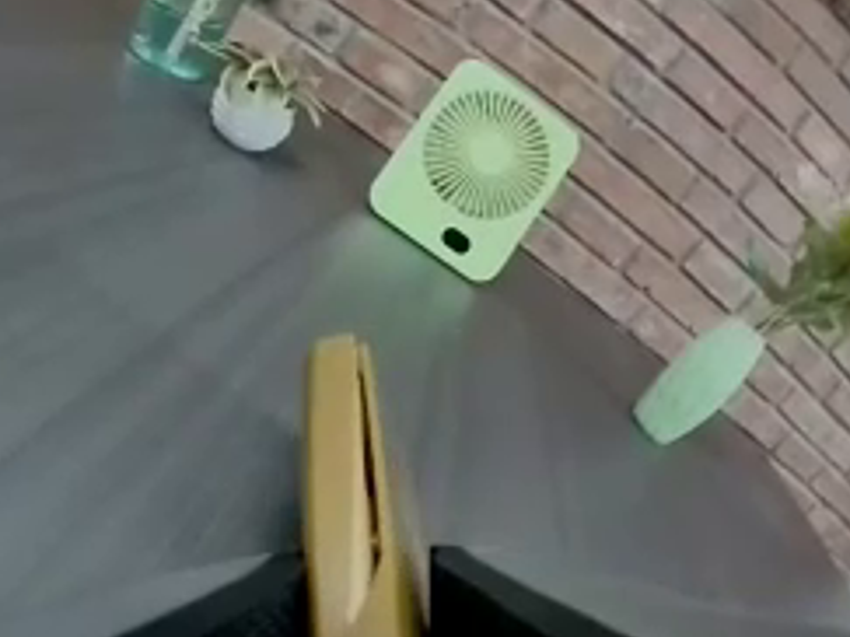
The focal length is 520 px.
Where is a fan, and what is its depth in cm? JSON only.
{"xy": [473, 166], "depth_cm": 45.1}
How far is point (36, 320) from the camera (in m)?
0.157
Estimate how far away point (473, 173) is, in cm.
45.1
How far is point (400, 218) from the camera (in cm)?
45.3
